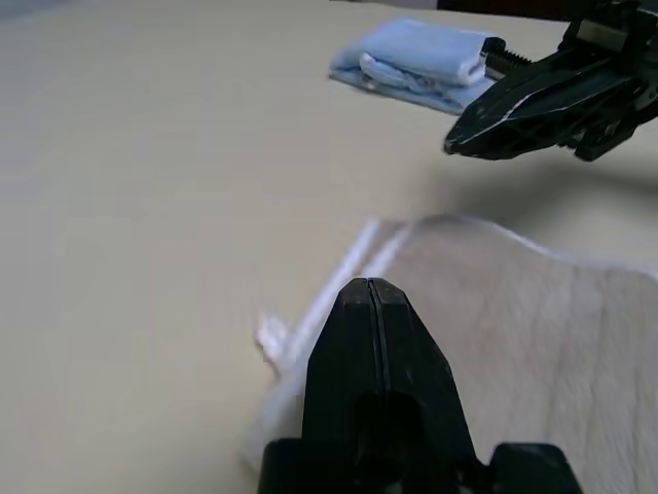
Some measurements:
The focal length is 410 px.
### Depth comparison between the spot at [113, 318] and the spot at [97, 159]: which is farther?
the spot at [97, 159]

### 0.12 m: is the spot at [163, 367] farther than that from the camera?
yes

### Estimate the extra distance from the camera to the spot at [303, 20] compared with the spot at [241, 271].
0.388 m

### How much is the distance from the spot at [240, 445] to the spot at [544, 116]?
0.187 m

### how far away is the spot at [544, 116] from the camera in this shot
0.160 m

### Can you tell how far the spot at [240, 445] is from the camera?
0.177 m

